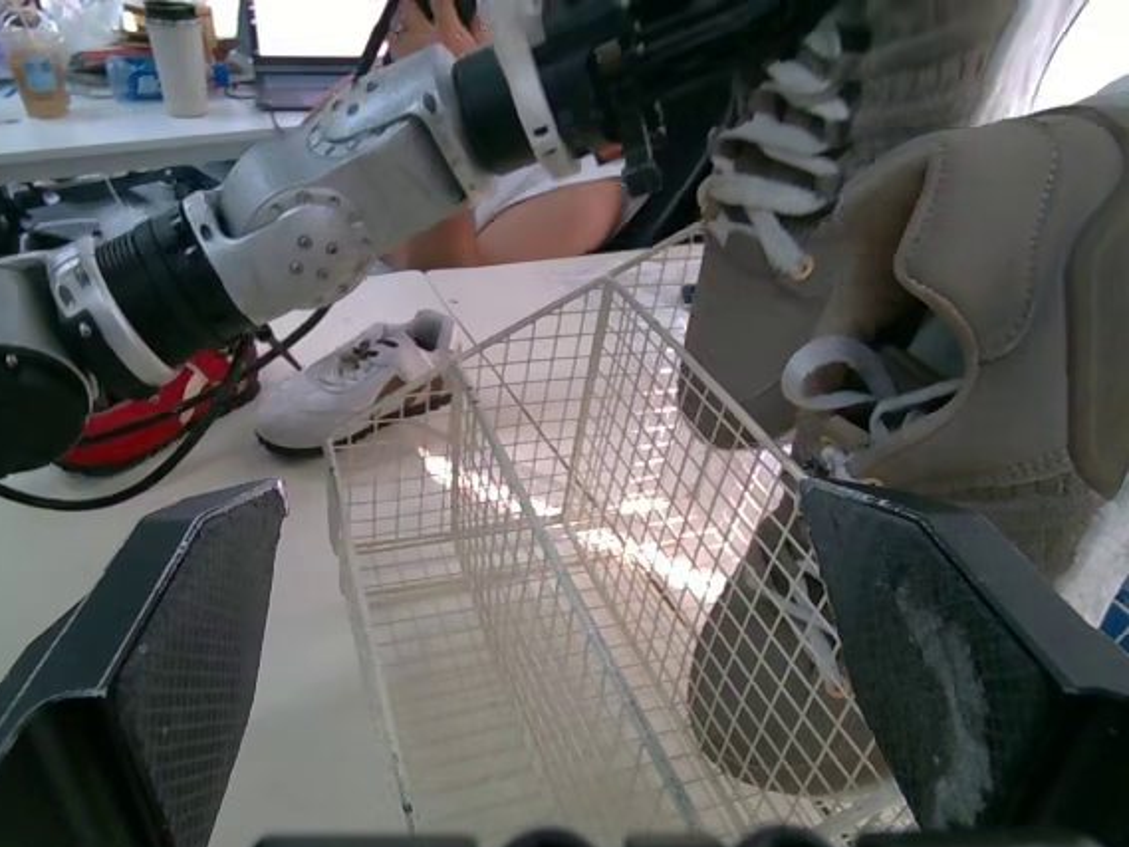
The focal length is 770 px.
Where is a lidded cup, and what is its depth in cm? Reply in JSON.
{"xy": [179, 52], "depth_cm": 110.7}
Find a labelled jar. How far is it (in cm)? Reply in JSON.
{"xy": [34, 66], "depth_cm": 107.8}
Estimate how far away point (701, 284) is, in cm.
30.4
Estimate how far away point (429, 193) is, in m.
0.287
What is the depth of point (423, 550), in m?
0.462
